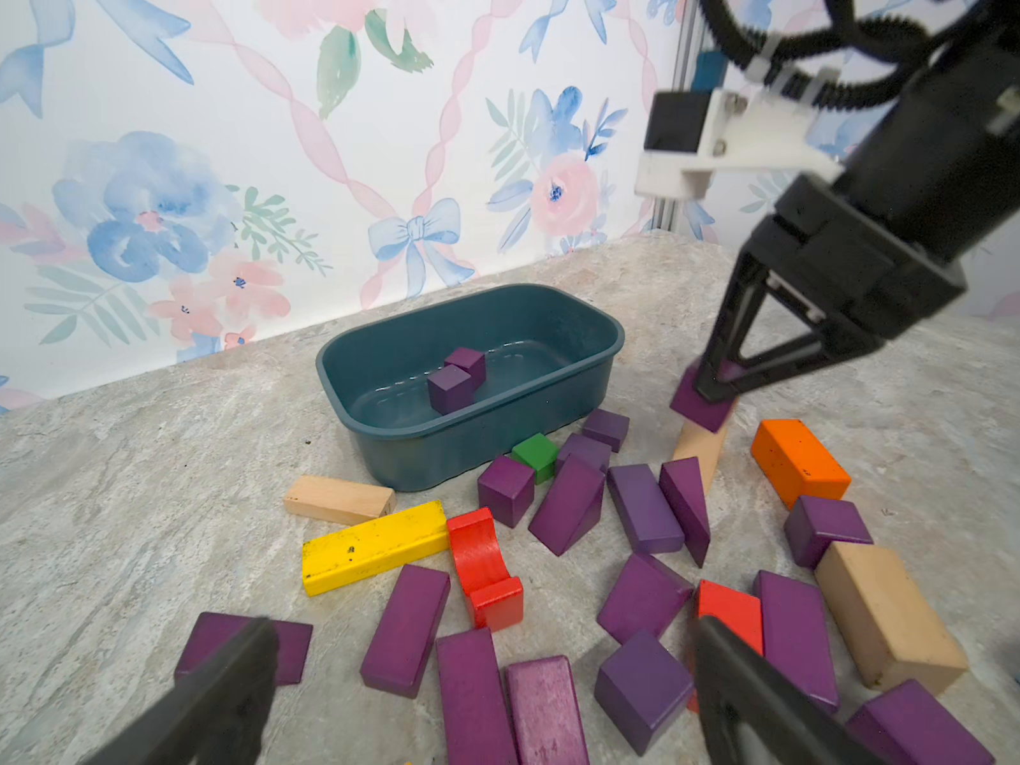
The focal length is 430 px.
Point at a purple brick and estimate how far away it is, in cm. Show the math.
Pixel: (472, 692)
Edge pixels: (442, 706), (504, 695)
Size in pixels = sqrt((504 - 442)^2 + (706 - 695)^2) = 63 px
Real size ≈ 2.8 cm
Distance from the camera = focal length * real size / size in pixels = 430 * 2.8 / 63 = 19.1 cm
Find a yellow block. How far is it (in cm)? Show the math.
Pixel: (370, 548)
Edge pixels: (302, 571), (446, 522)
Size in pixels = sqrt((446 - 302)^2 + (571 - 522)^2) = 152 px
Real size ≈ 8.8 cm
Distance from the camera = focal length * real size / size in pixels = 430 * 8.8 / 152 = 24.9 cm
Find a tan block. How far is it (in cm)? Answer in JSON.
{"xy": [901, 641], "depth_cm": 19.3}
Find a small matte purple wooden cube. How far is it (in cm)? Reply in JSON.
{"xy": [824, 521], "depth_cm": 24.6}
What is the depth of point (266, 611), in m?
0.252
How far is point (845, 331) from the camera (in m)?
0.167
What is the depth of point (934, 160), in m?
0.144
